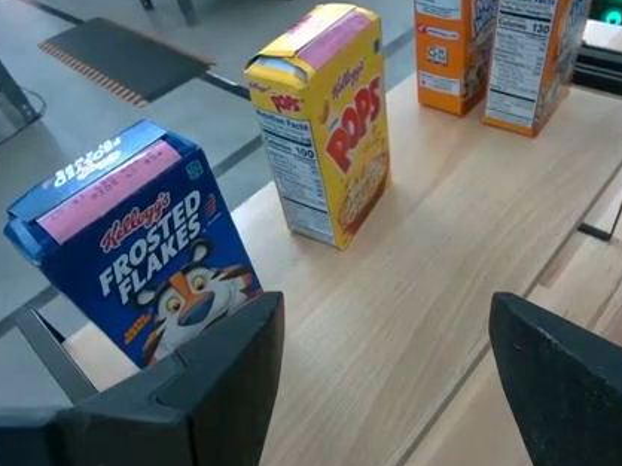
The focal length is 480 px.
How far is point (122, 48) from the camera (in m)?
3.064
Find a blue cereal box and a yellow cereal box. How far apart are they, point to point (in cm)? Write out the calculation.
Blue cereal box: pixel (124, 228), depth: about 18.3 cm
Yellow cereal box: pixel (314, 72), depth: about 22.5 cm
Difference across the image: about 10.1 cm
Depth difference = 22.5 - 18.3 = 4.2 cm
Total distance = sqrt(difference across the image^2 + depth difference^2) = sqrt(10.1^2 + 4.2^2) = 10.9 cm
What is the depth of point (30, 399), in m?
1.405
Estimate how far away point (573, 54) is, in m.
0.350
